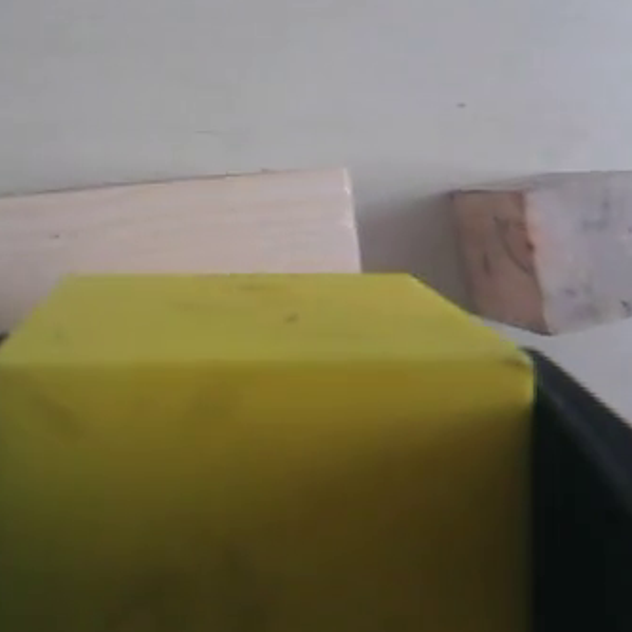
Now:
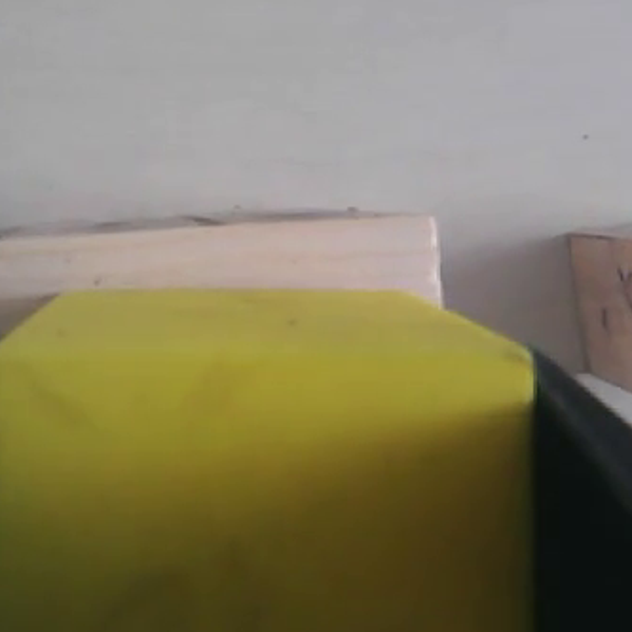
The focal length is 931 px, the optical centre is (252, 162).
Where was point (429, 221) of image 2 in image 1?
[343, 172]
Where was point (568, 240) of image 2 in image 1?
[451, 196]
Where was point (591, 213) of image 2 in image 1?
[470, 172]
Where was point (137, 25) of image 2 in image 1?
[58, 9]
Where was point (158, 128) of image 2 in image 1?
[81, 105]
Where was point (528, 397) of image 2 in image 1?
on the gripper
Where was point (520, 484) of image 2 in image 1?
on the gripper
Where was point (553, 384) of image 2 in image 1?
on the gripper
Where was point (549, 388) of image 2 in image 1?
on the gripper
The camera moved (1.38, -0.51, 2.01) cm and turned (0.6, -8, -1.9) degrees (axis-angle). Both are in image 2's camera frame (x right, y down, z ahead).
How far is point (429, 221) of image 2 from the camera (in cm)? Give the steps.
In image 1: (343, 172)
Lens distortion: small
Without the rotation = (343, 172) rotated by (-0.6, 8, 1.9) degrees = (476, 187)
Shift in x = 476 - 429 = 47 px
Pixels from centre = 476 - 252 = 224 px
Depth = (focal length * move right - pixels from centre * move ahead) / shift = (931 * 1.38 - 224 * 2.01) / 47 = (1284.78 - 450.24) / 47 = 834.54 / 47 = 17.8 cm
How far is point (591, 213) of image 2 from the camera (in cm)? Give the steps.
In image 1: (470, 172)
Lens distortion: small
Without the rotation = (470, 172) rotated by (-0.6, 8, 1.9) degrees = (612, 192)
Shift in x = 612 - 591 = 21 px
Pixels from centre = 612 - 252 = 360 px
Depth = (focal length * move right - pixels from centre * move ahead) / shift = (931 * 1.38 - 360 * 2.01) / 21 = (1284.78 - 723.6) / 21 = 561.18 / 21 = 26.7 cm
